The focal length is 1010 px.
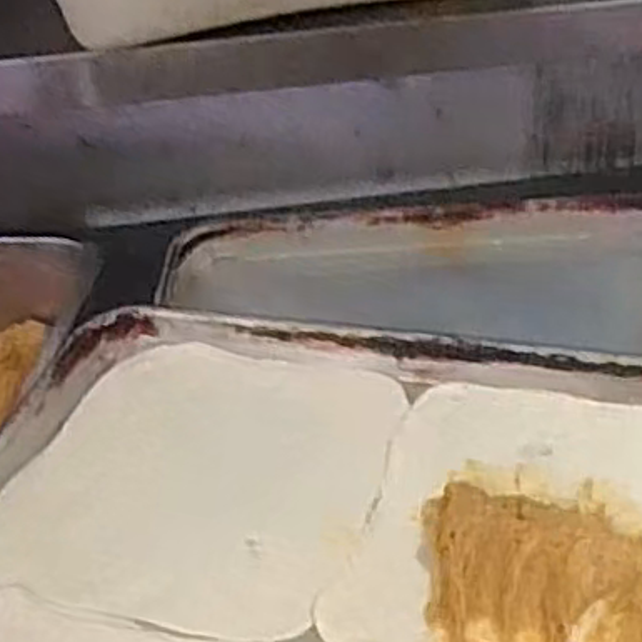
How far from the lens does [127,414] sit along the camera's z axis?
58.5 cm

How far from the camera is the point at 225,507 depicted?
0.526 meters

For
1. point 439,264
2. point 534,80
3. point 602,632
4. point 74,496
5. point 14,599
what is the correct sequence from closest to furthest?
1. point 602,632
2. point 14,599
3. point 74,496
4. point 439,264
5. point 534,80

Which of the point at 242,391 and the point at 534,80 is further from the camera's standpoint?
the point at 534,80

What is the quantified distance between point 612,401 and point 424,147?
0.662m

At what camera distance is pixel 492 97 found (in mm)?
1127

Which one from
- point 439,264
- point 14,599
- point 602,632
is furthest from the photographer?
point 439,264

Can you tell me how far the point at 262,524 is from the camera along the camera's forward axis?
20.24 inches

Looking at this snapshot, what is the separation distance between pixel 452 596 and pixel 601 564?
0.070 meters

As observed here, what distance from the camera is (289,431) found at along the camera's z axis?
562 mm

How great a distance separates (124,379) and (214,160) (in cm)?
62.3

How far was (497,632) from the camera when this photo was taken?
1.454ft

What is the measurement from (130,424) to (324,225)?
0.240 meters

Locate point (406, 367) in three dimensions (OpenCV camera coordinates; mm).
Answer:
(50, 27, 587)

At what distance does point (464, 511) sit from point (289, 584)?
0.091 metres

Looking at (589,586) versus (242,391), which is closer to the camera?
(589,586)

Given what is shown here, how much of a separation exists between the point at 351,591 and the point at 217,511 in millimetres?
89

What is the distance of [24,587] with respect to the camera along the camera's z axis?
1.610 feet

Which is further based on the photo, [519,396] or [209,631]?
[519,396]

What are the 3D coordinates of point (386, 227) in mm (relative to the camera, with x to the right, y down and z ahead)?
(48, -69, 748)

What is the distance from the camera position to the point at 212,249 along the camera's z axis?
2.423ft

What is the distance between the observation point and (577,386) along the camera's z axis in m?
0.557

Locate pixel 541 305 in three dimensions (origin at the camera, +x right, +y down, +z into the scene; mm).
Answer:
(153, -10, 695)
